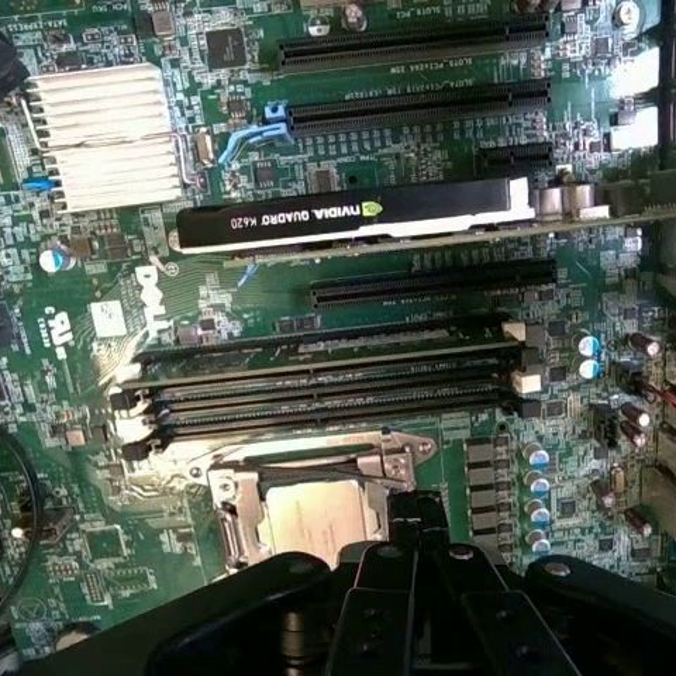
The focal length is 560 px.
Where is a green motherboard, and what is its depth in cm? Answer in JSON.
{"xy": [135, 541], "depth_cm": 23.4}
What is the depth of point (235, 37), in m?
0.18
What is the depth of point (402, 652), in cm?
7.4
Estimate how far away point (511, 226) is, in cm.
13.6
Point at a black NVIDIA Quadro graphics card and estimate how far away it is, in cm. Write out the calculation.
Position in the image: (404, 211)
Edges: (178, 234), (528, 201)
Size in pixels = √((528 − 178)² + (234 − 201)²) = 352 px
True size ≈ 8.7 cm
Depth = focal length × true size / size in pixels = 560 × 8.7 / 352 = 13.8 cm
